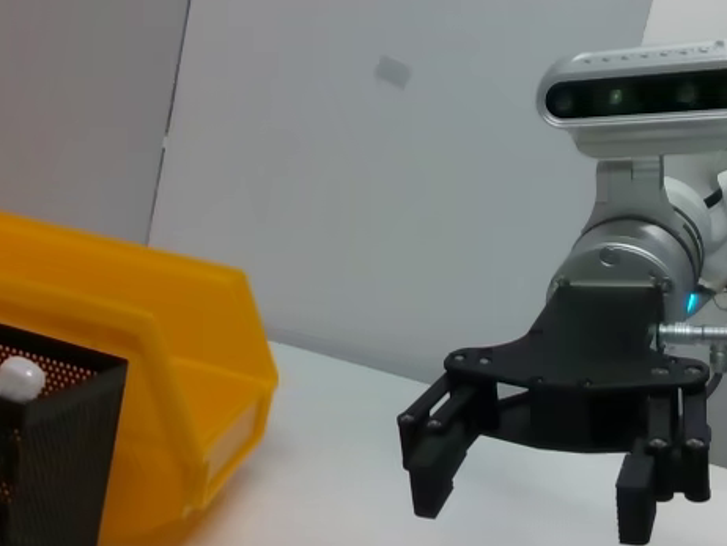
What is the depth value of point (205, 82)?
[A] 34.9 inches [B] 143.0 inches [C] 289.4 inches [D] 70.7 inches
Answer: A
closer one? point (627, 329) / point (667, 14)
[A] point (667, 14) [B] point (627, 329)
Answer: B
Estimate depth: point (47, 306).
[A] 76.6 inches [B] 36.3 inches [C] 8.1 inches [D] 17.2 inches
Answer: D
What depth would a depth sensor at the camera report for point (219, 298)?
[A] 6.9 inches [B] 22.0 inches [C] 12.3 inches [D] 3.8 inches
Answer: B
